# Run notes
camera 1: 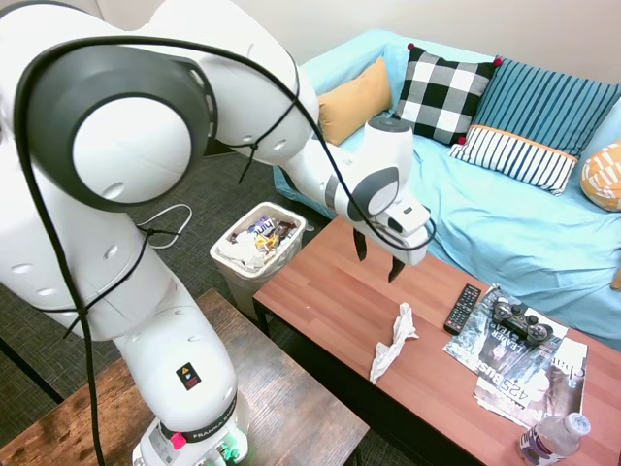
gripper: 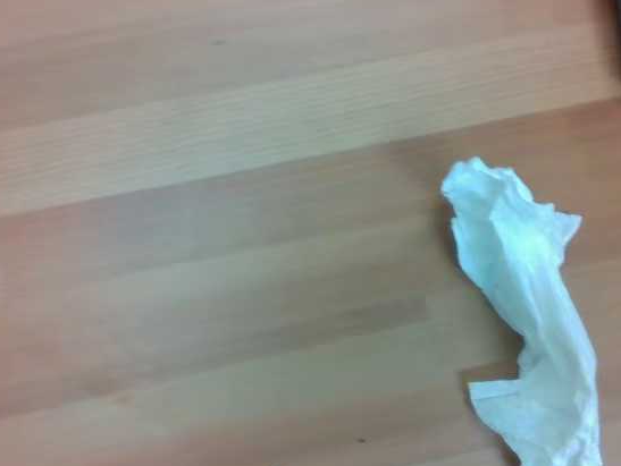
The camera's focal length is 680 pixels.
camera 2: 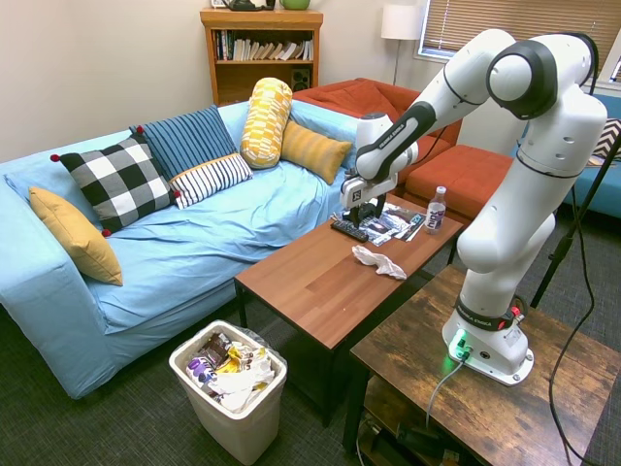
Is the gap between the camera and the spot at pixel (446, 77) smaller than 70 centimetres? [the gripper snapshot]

Yes

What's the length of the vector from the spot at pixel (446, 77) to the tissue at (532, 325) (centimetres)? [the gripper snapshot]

13.4 centimetres

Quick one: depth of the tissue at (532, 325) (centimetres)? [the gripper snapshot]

32.0 centimetres

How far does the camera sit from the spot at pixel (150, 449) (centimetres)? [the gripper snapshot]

32.8 centimetres

